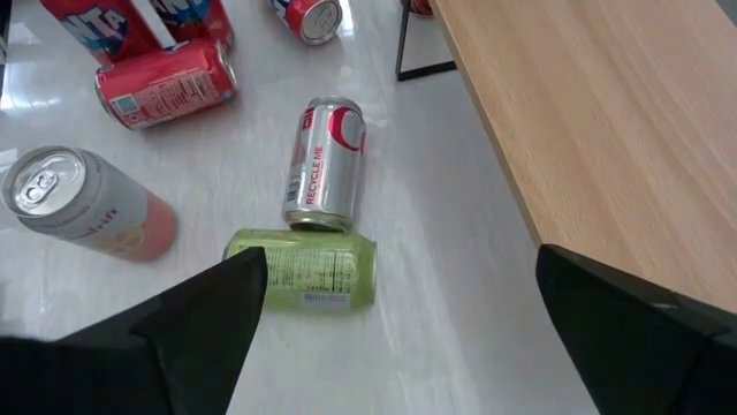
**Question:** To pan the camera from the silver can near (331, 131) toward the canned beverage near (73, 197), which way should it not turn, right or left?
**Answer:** right

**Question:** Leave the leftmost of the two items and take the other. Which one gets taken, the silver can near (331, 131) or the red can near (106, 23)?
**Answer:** the silver can

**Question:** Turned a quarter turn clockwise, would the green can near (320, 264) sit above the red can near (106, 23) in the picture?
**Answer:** no

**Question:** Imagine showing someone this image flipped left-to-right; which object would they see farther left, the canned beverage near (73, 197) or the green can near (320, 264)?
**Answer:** the green can

